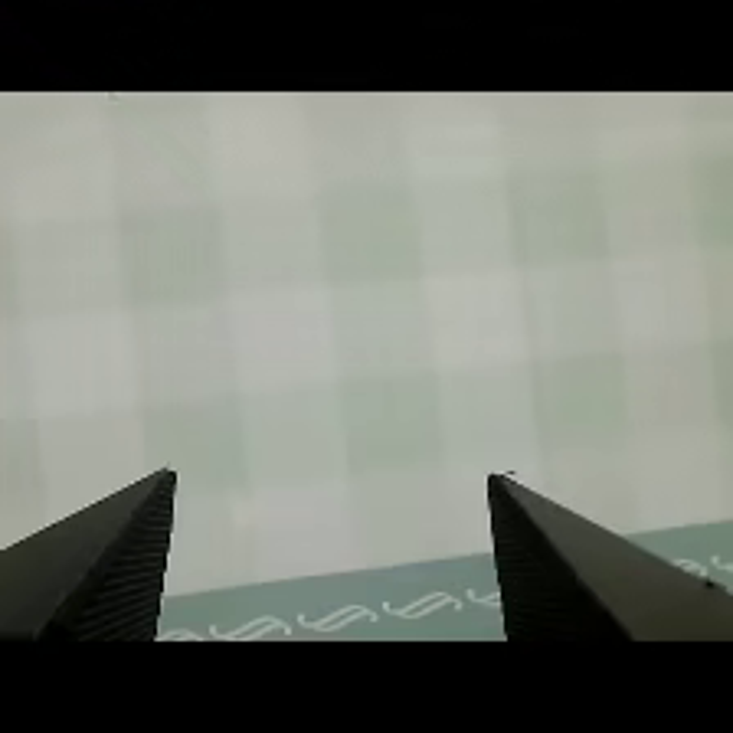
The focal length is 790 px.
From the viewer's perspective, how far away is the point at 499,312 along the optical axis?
0.324 metres

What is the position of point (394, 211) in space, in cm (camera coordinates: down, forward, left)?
(-6.9, 32.1, -2.2)

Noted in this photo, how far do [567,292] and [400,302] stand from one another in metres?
0.070

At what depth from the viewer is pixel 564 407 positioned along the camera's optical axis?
32.6cm

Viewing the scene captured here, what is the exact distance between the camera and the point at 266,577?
31.6 centimetres

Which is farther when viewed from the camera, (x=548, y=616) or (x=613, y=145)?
(x=613, y=145)

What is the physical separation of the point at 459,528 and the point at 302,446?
7.3 cm

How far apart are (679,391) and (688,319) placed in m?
0.031

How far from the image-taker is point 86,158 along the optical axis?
30.9 centimetres

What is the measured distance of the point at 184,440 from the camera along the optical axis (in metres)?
0.313

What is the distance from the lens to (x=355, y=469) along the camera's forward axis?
31.9 centimetres

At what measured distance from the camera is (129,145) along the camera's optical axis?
0.311 metres

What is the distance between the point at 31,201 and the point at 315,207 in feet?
0.366

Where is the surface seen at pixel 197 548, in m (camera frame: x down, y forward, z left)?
(0.067, 0.313, 0.057)

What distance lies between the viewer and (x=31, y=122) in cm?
30.8

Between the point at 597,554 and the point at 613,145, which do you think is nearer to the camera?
the point at 597,554

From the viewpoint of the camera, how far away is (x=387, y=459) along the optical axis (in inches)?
12.60

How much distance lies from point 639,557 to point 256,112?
26.7 centimetres

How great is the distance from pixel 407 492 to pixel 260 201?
132mm

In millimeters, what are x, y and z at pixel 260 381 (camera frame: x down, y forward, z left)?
(1, 315, 33)

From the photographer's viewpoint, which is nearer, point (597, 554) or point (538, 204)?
point (597, 554)
